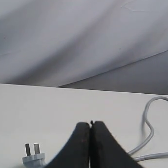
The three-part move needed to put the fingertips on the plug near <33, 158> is 0.089m left, 0.172m down and 0.216m forward.
